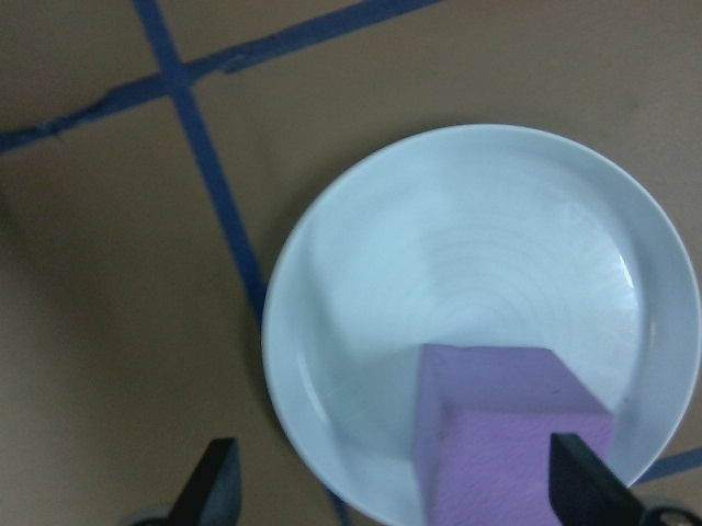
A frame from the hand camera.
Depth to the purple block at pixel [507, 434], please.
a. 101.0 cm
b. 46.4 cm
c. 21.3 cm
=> c.
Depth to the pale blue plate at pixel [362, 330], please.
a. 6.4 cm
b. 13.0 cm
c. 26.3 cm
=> c.
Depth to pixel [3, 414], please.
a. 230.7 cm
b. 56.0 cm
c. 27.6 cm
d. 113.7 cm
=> c.
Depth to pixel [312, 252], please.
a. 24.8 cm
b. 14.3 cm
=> a.
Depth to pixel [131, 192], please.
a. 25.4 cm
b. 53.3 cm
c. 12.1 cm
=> a.
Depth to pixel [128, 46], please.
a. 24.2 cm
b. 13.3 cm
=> a.
